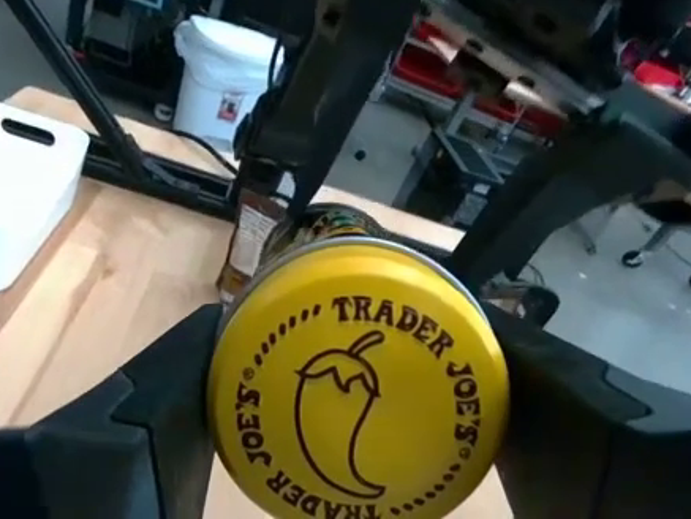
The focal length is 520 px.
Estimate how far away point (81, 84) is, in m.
0.554
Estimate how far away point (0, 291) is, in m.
0.442
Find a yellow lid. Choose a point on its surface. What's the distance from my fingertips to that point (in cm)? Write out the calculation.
Where the fingertips would meet: at (342, 323), depth ≈ 10.9 cm
Yellow lid: at (358, 377), depth ≈ 7.8 cm
Forward = object depth - fingertip depth = 7.8 - 10.9 = -3.1 cm
Right of the fingertips ≈ -0.1 cm
Down from the fingertips ≈ 0.3 cm
Straight-line distance = sqrt(forward^2 + right^2 + down^2) = sqrt((-3.1)^2 + (-0.1)^2 + 0.3^2) = 3.1 cm
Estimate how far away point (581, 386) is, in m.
0.069
